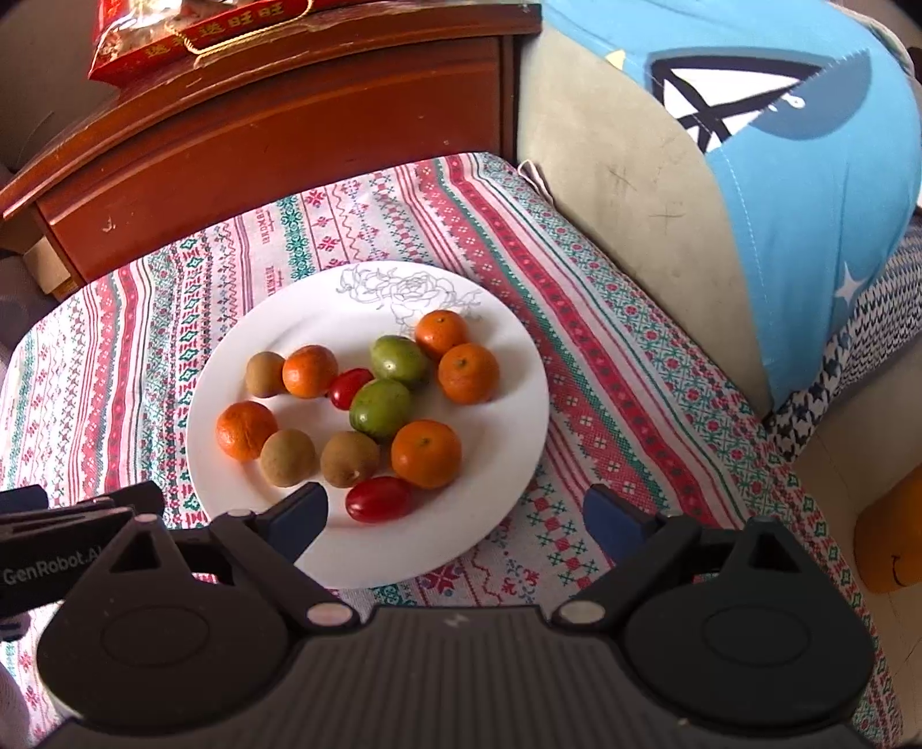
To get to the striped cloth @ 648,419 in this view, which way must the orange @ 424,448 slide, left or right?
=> right
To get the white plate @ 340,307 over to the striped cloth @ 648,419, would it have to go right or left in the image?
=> right
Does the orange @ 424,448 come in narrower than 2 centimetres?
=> no
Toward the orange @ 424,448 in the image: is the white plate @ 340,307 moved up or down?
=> down
